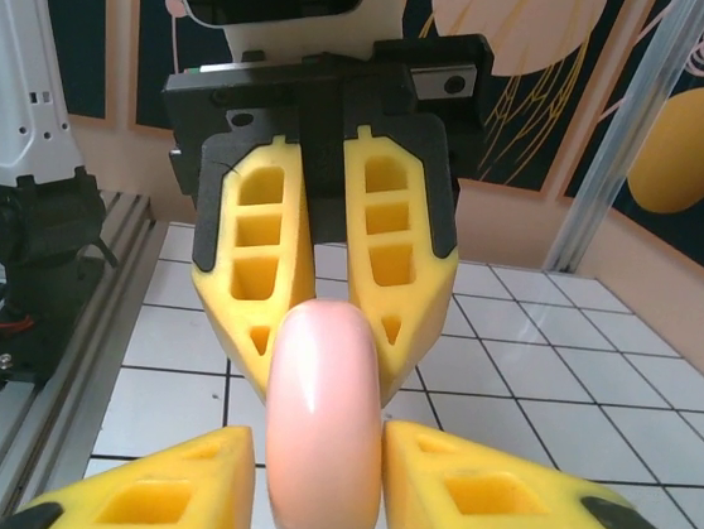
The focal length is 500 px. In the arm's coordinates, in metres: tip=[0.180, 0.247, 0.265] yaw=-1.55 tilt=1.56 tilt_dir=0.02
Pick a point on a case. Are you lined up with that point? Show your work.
Case: pixel (326, 438)
Spot straight below the gripper: (316, 449)
Gap right in the picture ≈ -0.001 m
Gap up in the picture ≈ -0.009 m, after correcting for the viewing angle (in raw pixels, the point is above the landing spot)
Picture right, in the arm's axes = (cos(yaw), sin(yaw)) = (cos(-1.55), sin(-1.55)) = (0.021, -1.000)
Picture up, in the arm's axes = (-sin(yaw), cos(yaw)) = (1.000, 0.021)
Move = gap right · picture right + gap up · picture up = -0.001 · (0.021, -1.000) + (-0.009) · (1.000, 0.021) = (-0.009, 0.001) m
Target = tip + move = (0.180, 0.247) + (-0.009, 0.001) = (0.171, 0.248) m
Length of the move = √((-0.009)² + 0.001²) = 0.009 m
Lined up (within 0.02 m)? 0.009 < 0.02, so yes
